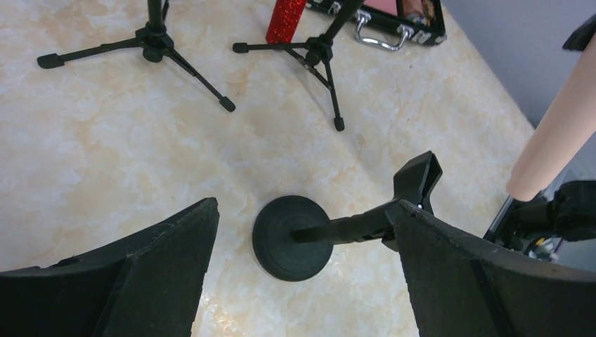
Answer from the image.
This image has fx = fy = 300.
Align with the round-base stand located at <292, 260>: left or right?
That's left.

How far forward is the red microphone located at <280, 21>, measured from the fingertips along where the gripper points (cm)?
34.7 cm ahead.

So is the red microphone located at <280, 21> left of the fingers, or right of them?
Left!

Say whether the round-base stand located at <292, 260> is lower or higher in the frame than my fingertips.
In the frame, the round-base stand located at <292, 260> appears lower than the fingertips.

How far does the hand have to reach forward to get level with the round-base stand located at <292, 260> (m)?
Close to 0.075 m.

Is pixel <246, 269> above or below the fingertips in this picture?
Pixel <246, 269> appears below the fingertips in the picture.

